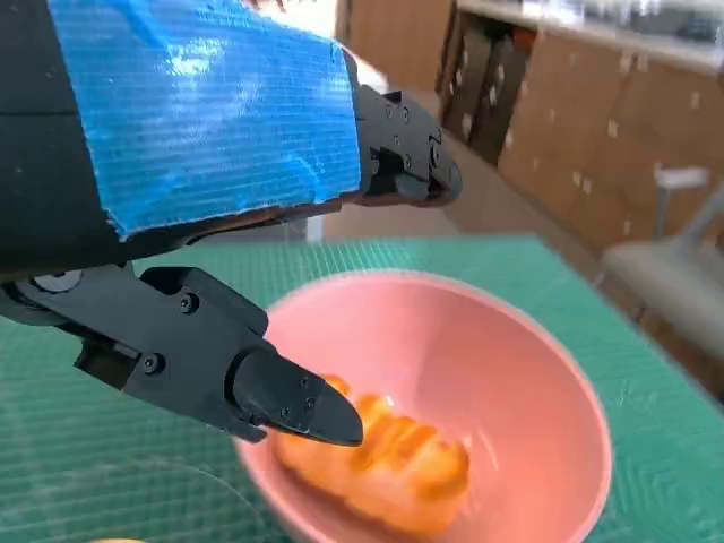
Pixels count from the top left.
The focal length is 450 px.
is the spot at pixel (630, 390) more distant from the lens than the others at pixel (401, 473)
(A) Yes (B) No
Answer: (A) Yes
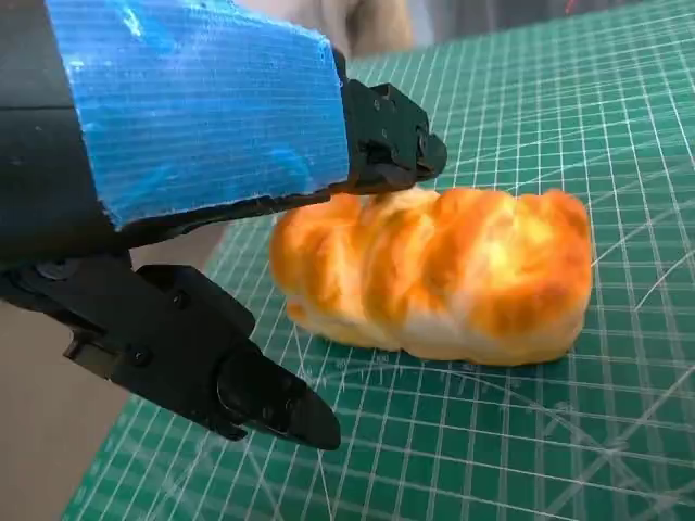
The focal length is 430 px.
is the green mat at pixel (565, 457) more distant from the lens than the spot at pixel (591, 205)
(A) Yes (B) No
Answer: (B) No
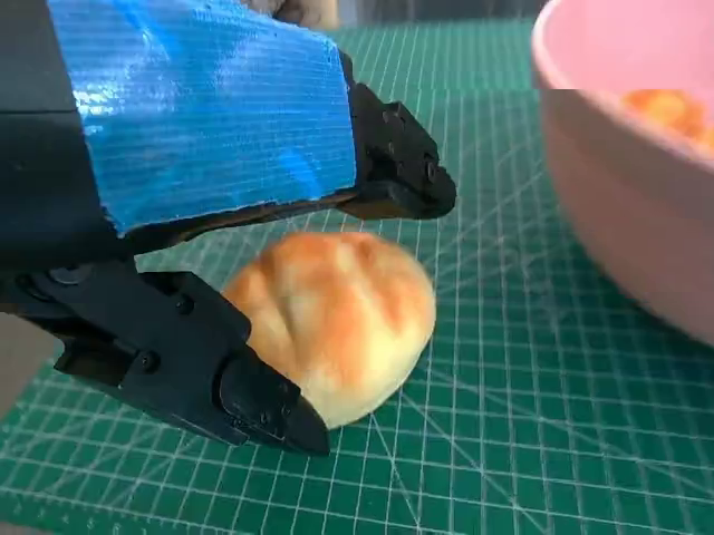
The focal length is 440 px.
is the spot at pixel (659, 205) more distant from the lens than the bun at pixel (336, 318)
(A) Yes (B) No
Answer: (B) No
